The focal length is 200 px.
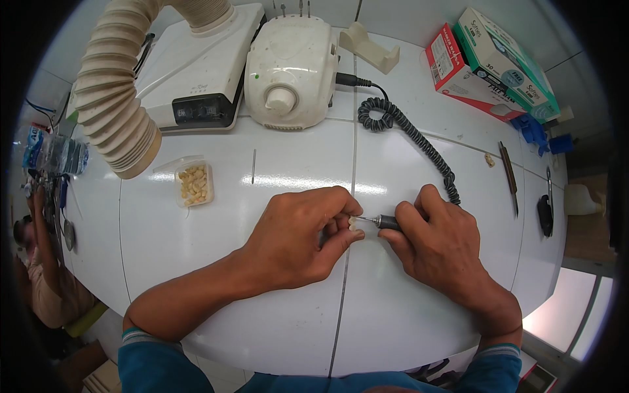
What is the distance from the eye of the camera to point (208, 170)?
22.3cm

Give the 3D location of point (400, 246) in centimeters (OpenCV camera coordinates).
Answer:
(9.6, 4.8, 20.7)

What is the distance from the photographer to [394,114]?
0.744 feet

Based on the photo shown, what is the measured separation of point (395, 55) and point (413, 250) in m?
0.276

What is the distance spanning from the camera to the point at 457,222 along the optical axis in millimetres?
176

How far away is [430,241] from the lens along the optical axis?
0.581ft

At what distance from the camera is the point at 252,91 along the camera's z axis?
0.601 ft

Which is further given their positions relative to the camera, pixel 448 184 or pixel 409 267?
pixel 448 184

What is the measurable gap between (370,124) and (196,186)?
238 millimetres

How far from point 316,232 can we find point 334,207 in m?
0.027

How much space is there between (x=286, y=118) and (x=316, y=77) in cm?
5.9

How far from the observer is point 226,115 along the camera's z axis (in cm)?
19.3

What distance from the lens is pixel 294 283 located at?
183 millimetres

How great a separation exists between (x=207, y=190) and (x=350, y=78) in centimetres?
22.5

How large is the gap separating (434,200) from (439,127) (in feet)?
0.447

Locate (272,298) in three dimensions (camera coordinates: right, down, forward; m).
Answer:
(-0.056, 0.125, 0.238)

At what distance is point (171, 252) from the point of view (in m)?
0.243

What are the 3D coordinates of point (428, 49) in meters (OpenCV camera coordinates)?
(0.201, -0.272, 0.233)

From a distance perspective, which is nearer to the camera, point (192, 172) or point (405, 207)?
point (405, 207)

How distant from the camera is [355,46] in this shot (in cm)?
23.3

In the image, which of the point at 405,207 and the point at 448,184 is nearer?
the point at 405,207
